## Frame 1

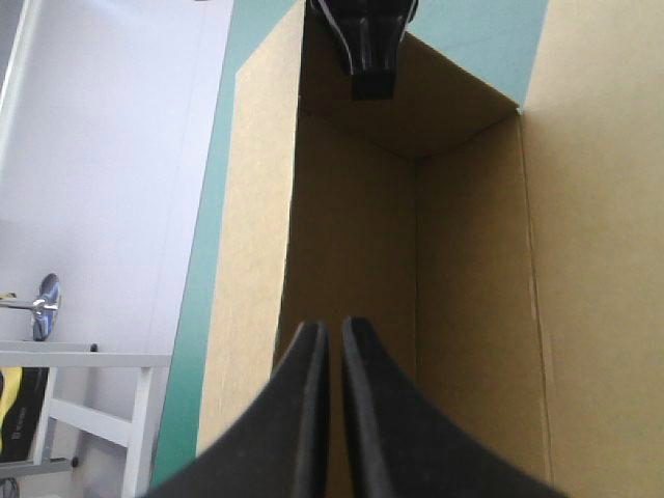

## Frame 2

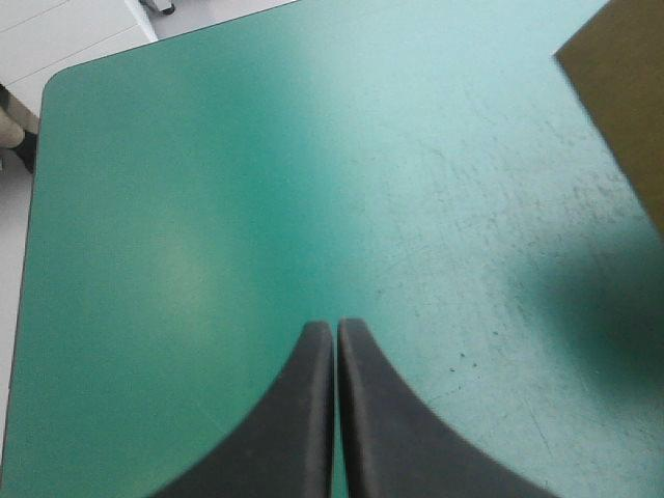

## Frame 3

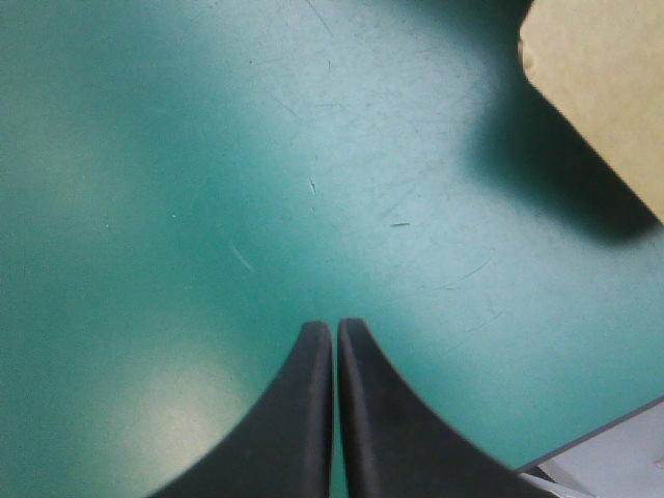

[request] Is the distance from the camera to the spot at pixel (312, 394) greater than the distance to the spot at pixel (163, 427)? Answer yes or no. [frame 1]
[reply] no
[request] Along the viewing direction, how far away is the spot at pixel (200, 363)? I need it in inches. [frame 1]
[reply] approximately 24.1 inches
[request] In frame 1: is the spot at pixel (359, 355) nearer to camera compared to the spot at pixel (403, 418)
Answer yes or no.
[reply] no
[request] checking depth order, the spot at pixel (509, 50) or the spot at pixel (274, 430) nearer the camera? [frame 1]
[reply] the spot at pixel (274, 430)
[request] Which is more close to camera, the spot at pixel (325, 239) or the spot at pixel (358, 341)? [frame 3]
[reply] the spot at pixel (358, 341)
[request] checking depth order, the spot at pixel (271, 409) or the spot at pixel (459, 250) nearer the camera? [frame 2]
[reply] the spot at pixel (271, 409)
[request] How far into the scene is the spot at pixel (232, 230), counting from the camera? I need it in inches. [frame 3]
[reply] approximately 11.2 inches
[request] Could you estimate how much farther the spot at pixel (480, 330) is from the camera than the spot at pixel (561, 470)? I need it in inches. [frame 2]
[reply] approximately 2.0 inches
